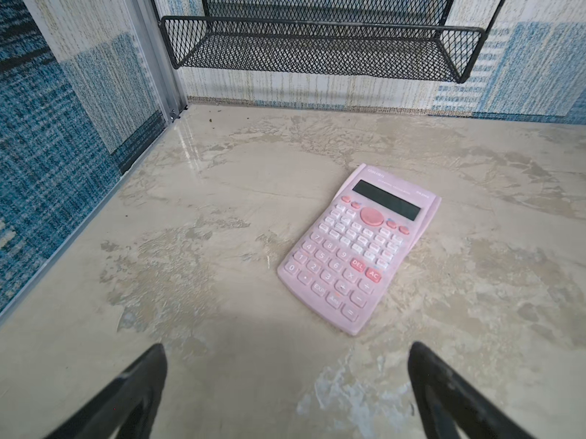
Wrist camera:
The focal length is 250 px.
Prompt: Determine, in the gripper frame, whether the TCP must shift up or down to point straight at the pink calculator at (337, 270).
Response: Down.

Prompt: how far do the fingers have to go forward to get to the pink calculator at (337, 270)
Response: Approximately 0.087 m.

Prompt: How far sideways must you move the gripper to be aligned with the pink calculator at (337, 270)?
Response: 0.038 m to the right.

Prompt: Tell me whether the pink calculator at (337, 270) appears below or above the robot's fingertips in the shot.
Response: Above.

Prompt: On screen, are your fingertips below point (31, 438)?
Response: No.

